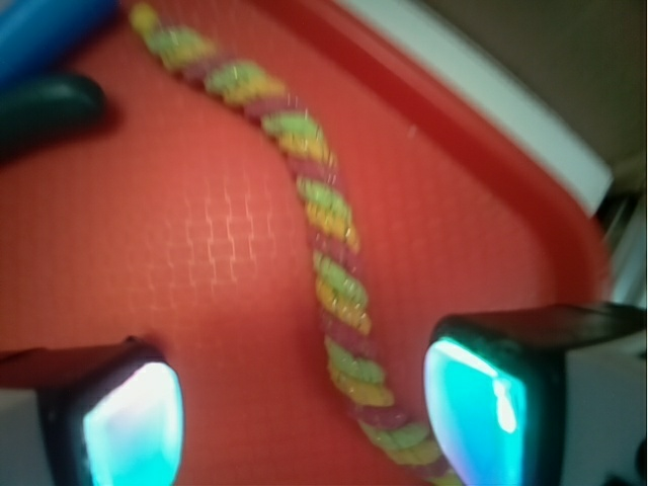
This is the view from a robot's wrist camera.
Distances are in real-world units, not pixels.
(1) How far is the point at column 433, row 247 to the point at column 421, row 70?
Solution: approx. 7.2 centimetres
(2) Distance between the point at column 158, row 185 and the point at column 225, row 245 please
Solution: approx. 3.5 centimetres
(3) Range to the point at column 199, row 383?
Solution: approx. 12.5 centimetres
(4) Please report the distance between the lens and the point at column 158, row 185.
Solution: approx. 13.0 centimetres
